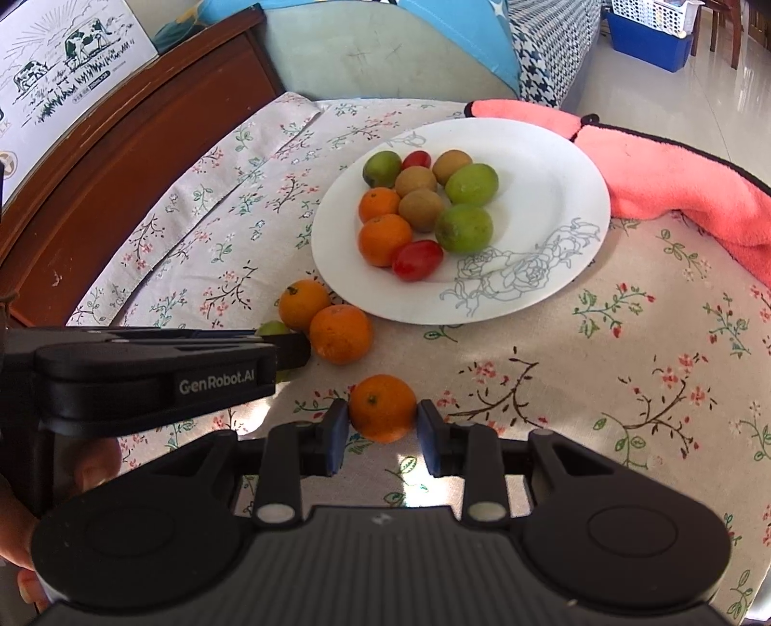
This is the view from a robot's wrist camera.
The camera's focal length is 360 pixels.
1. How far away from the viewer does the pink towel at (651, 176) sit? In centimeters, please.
17.0 cm.
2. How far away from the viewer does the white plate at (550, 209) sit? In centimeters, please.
20.3 cm.
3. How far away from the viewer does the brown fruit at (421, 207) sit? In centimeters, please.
20.9 cm.
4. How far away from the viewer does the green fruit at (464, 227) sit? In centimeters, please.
18.7 cm.
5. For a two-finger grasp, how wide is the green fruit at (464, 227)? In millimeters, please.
33 mm.
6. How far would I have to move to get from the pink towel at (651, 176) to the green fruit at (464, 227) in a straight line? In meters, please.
0.140 m.
